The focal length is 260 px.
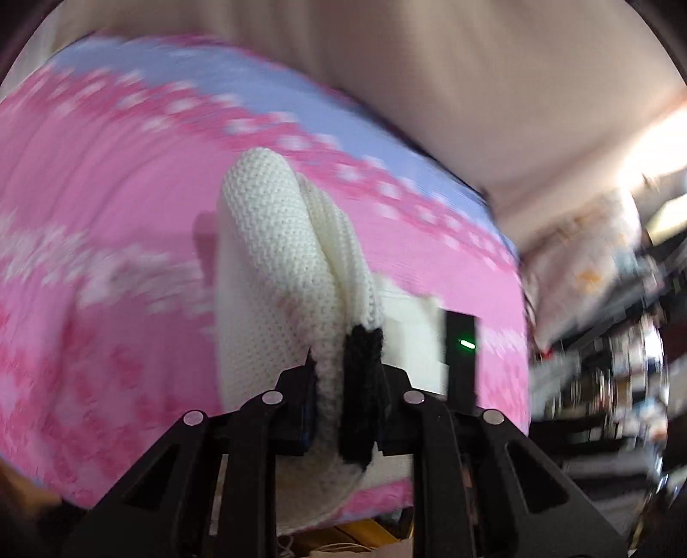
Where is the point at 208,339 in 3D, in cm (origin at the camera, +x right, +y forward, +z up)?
(-12.0, 21.5, -4.9)

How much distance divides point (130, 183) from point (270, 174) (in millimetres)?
212

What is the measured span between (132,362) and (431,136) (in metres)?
0.647

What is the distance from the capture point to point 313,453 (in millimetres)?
83

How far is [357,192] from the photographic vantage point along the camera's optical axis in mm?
394

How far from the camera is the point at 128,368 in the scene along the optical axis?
163 millimetres

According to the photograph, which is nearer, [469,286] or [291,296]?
[291,296]

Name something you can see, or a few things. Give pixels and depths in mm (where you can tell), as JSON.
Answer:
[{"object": "blanket", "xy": [107, 223]}, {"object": "green light", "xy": [468, 345], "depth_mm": 190}]

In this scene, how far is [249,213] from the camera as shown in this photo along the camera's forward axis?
122 millimetres

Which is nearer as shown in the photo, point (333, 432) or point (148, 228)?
point (333, 432)

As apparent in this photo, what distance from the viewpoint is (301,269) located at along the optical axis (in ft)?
0.368

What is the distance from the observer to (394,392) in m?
0.081

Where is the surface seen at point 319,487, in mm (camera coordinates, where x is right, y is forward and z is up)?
(-8, 82, -80)

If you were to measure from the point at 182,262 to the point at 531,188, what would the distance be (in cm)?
75.2

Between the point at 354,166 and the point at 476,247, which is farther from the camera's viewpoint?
the point at 476,247

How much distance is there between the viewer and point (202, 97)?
0.287m

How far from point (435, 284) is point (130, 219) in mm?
444

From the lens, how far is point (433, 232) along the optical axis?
0.483 m
